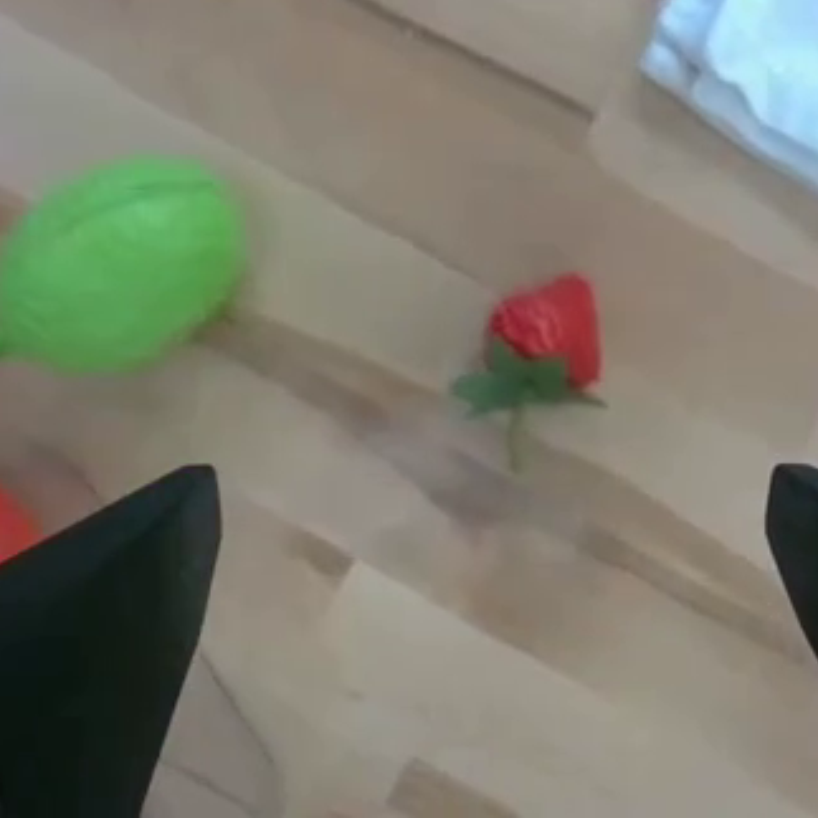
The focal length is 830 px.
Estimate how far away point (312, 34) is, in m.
0.23
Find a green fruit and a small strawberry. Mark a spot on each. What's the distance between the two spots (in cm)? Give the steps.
Green fruit: at (120, 262), depth ≈ 19.8 cm
Small strawberry: at (540, 358), depth ≈ 20.4 cm
Difference in the image plane ≈ 10.4 cm
Depth difference = 20.4 − 19.8 = 0.6 cm
Straight-line distance = √(difference in the image plane² + depth difference²) = √(10.4² + 0.6²) = 10.4 cm
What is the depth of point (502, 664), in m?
0.24
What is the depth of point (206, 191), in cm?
20.9
